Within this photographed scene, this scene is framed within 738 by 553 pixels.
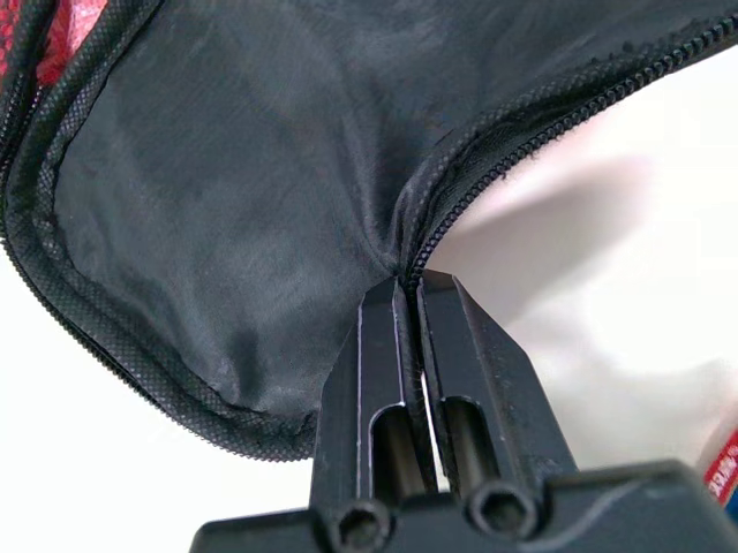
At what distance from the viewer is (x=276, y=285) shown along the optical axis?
0.11 metres

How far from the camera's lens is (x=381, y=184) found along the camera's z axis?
0.344 ft

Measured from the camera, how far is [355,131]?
4.21 inches

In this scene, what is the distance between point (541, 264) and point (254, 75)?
3.52 inches

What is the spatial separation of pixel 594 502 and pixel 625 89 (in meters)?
0.07

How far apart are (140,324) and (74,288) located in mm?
21

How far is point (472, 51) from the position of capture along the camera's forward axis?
0.328 feet

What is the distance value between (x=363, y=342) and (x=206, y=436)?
2.10 inches

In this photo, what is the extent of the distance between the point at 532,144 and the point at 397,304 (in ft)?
0.14

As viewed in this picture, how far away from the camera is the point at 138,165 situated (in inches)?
4.79

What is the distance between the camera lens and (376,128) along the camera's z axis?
0.346 ft

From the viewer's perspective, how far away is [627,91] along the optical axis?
0.278 ft

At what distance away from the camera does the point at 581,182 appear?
124mm

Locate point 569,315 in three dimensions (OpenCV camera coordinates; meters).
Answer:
(0.054, 0.010, 0.119)

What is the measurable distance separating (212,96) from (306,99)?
0.03m

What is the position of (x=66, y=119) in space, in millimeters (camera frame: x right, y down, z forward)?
(-83, -44, 125)

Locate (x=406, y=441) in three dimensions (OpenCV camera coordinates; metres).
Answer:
(0.006, 0.022, 0.061)

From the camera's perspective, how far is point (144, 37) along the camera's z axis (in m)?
0.12
